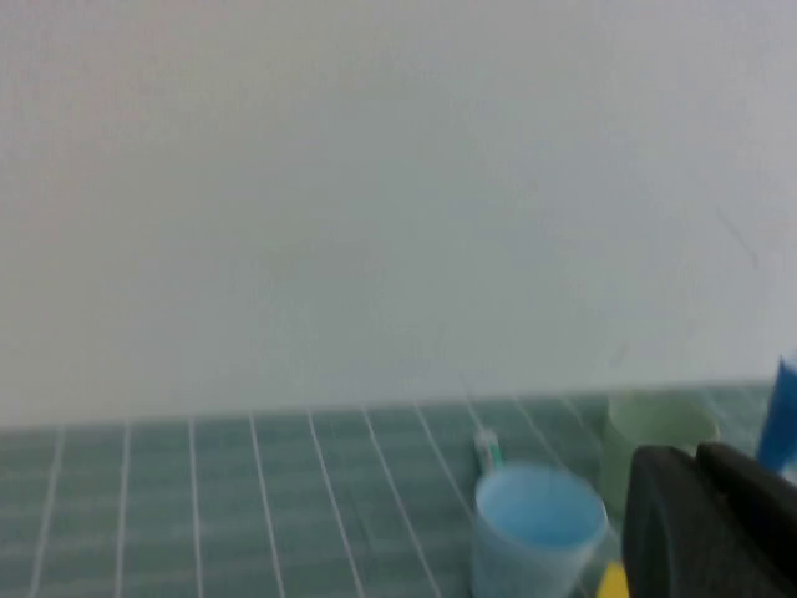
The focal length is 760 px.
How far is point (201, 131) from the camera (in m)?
0.535
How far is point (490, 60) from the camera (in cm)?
56.3
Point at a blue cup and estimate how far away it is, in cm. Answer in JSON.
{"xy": [541, 523], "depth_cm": 48.1}
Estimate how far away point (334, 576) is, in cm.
49.9
